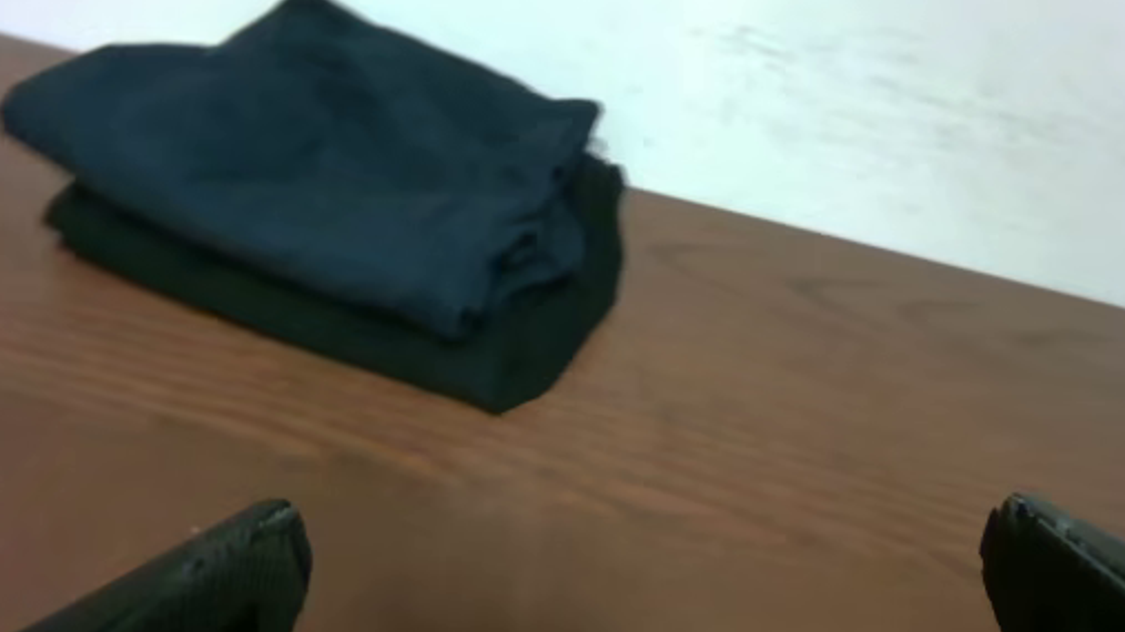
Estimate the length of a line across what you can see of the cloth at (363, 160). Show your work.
Physical span ≈ 27.3 cm
Opposite edges: (95, 51), (582, 249)
Span in pixels = sqrt((582 - 95)^2 + (249 - 51)^2) = 526 px
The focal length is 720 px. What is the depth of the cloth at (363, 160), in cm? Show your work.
Distance = focal length * physical span / span in pixels = 720 * 27.3 / 526 = 37.4 cm
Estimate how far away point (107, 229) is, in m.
0.365
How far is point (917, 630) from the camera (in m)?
0.327
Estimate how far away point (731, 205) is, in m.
0.642
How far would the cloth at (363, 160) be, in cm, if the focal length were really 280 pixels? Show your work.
Distance = focal length * physical span / span in pixels = 280 * 27.3 / 526 = 14.5 cm
